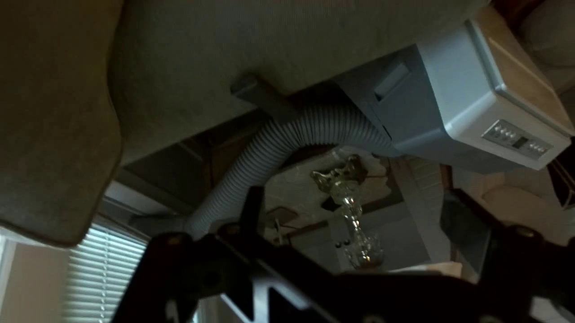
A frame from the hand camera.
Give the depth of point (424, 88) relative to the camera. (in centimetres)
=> About 68.4 cm
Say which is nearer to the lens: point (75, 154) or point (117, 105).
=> Point (75, 154)
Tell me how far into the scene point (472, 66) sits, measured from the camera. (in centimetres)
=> About 61.0 cm
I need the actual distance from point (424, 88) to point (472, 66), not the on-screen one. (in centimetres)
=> About 9.7 cm
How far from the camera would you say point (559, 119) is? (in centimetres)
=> About 75.2 cm
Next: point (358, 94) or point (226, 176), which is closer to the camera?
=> Point (358, 94)
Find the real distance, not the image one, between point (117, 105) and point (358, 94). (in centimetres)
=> About 56.4 cm
